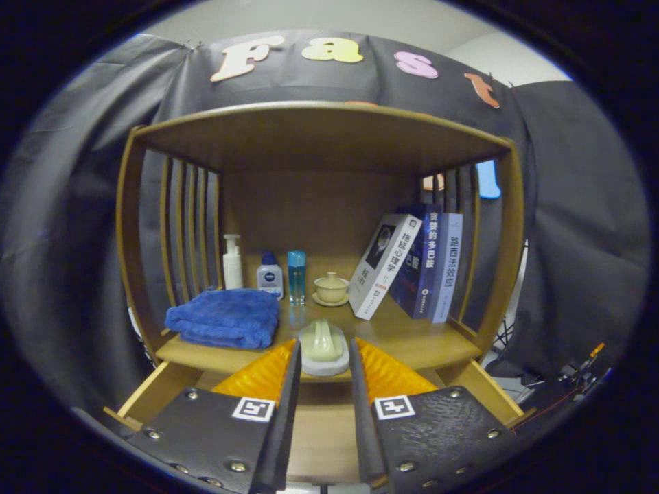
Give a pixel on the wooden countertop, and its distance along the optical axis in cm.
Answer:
[412,337], 36.0 cm

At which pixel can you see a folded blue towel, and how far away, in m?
(223,317), 0.306 m

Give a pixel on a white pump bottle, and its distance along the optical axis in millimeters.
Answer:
(233, 262), 509 millimeters

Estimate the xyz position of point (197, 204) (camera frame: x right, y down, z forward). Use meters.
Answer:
(-0.301, -0.116, 0.443)

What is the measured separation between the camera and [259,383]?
0.274ft

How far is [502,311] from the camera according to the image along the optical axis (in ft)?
0.84

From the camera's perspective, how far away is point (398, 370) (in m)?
0.10

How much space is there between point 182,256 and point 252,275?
0.25m

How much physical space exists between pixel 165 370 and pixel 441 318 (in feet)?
1.73

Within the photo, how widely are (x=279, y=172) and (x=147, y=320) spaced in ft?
1.63

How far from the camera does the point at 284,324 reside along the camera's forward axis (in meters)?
0.42

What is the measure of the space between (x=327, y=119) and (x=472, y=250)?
0.34m

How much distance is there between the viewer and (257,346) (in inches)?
11.73

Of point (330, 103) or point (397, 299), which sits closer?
point (330, 103)

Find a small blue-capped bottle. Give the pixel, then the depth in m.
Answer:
[270, 276], 0.520 m

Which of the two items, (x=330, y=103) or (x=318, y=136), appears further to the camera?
(x=318, y=136)

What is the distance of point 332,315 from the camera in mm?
465

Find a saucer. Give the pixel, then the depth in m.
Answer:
(331, 302), 0.503 m

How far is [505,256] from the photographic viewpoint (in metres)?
0.26

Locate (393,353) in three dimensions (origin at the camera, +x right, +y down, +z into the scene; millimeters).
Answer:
(104, 195, 312)

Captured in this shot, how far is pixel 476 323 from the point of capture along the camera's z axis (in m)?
0.80

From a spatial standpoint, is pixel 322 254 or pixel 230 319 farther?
pixel 322 254

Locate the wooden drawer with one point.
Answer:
[147, 398]
